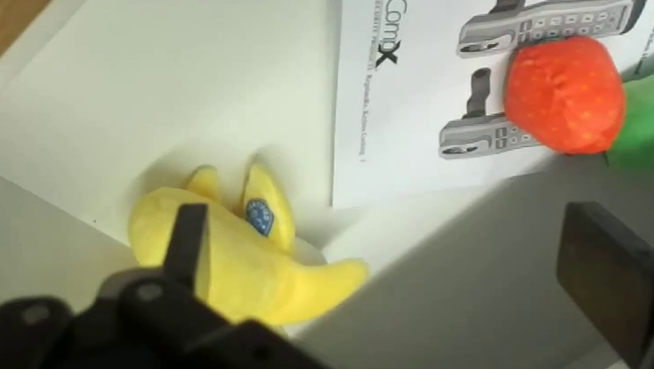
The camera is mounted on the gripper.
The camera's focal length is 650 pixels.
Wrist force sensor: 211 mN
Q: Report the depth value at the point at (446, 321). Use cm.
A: 34.1 centimetres.
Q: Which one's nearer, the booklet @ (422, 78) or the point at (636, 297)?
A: The point at (636, 297).
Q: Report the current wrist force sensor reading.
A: 211 mN
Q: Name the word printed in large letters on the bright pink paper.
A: The paper is white; it says CompX.
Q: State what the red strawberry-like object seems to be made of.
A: It seems to be made of soft, stuffed fabric.
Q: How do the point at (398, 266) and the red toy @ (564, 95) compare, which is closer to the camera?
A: The red toy @ (564, 95).
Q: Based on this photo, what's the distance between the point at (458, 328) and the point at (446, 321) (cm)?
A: 0.8 centimetres.
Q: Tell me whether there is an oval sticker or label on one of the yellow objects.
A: Yes, a blue one.
